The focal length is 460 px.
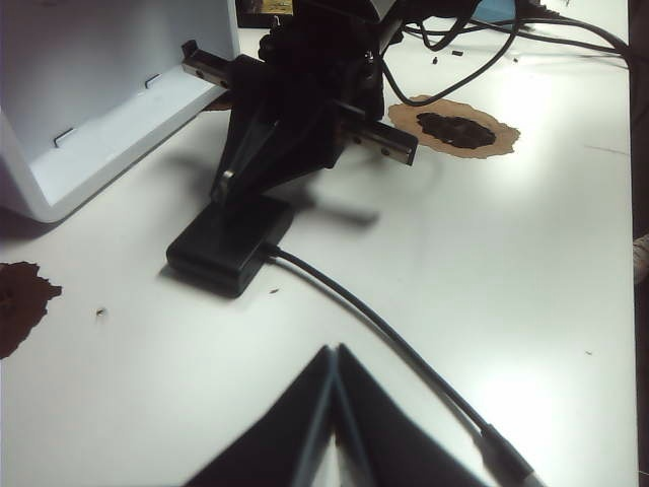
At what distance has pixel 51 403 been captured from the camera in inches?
9.48

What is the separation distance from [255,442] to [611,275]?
0.310m

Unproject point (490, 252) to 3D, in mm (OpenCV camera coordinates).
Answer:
(108, 5, 318)

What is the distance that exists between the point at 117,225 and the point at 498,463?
0.281 m

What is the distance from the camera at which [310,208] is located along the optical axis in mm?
337

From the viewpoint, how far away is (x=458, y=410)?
24.1cm

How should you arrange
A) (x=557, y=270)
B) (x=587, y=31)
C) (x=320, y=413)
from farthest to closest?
(x=587, y=31), (x=557, y=270), (x=320, y=413)

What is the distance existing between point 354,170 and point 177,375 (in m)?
0.204

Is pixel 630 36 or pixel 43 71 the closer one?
pixel 43 71

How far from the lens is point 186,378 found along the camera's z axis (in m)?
0.248

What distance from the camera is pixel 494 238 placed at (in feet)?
1.072

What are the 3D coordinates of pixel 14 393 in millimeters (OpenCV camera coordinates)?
(-169, 79, 245)

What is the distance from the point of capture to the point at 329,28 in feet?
0.901

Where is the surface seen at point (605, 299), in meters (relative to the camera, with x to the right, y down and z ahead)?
(0.173, 0.035, 0.293)

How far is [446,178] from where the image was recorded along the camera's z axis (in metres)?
0.370

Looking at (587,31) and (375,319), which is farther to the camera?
(587,31)

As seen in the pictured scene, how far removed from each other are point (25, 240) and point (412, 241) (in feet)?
0.875

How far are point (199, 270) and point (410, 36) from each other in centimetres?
39.9

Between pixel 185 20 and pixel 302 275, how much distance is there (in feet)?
0.891

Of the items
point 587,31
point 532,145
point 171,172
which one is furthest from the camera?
point 587,31

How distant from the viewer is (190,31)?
419mm

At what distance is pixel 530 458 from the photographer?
0.746 feet
